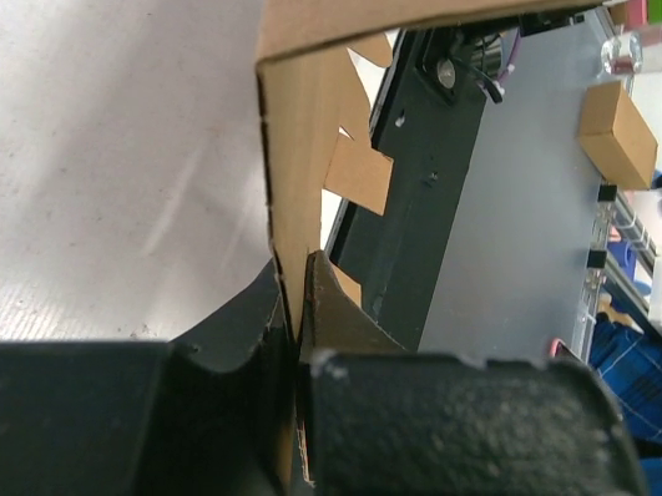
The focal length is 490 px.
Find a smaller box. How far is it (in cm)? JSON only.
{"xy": [615, 135], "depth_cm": 71.2}
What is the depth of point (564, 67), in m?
0.714
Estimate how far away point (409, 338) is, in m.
0.458
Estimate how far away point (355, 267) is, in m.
0.411
